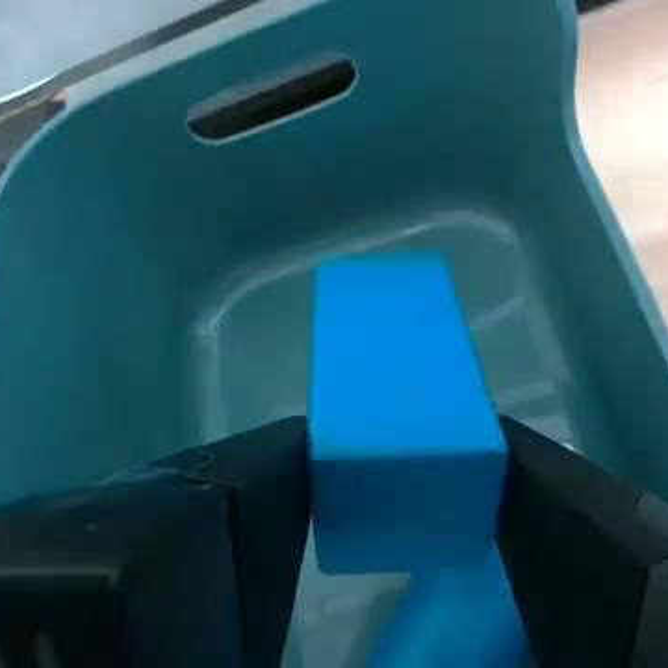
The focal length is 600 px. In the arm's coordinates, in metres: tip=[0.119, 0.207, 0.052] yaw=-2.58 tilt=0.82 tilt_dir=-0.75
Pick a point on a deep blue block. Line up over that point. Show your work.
Deep blue block: pixel (398, 398)
Spot straight below the gripper: (397, 445)
Offset right in the image ≈ 0.004 m
Offset up in the image ≈ 0.002 m
Image right, in the arm's axes = (cos(yaw), sin(yaw)) = (cos(-2.58), sin(-2.58)) = (-0.846, -0.533)
Image up, in the arm's axes = (-sin(yaw), cos(yaw)) = (0.533, -0.846)
Move = offset right · image right + offset up · image up = 0.004 · (-0.846, -0.533) + 0.002 · (0.533, -0.846) = (-0.002, -0.004) m
Goal = tip + move = (0.119, 0.207) + (-0.002, -0.004) = (0.117, 0.203) m
Distance to move = √((-0.002)² + (-0.004)²) = 0.004 m
Lined up to begin with (within 0.02 m)? 0.004 < 0.02, so yes
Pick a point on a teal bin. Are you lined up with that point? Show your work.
Teal bin: pixel (115, 279)
Spot straight below the gripper: (397, 445)
Offset right in the image ≈ -0.088 m
Offset up in the image ≈ 0.063 m
Image right, in the arm's axes = (cos(yaw), sin(yaw)) = (cos(-2.58), sin(-2.58)) = (-0.846, -0.533)
Image up, in the arm's axes = (-sin(yaw), cos(yaw)) = (0.533, -0.846)
Move = offset right · image right + offset up · image up = -0.088 · (-0.846, -0.533) + 0.063 · (0.533, -0.846) = (0.108, -0.006) m
Goal = tip + move = (0.119, 0.207) + (0.108, -0.006) = (0.227, 0.201) m
Distance to move = √(0.108² + (-0.006)²) = 0.108 m
Lined up (within 0.02 m)? 0.108 ≥ 0.02, so no
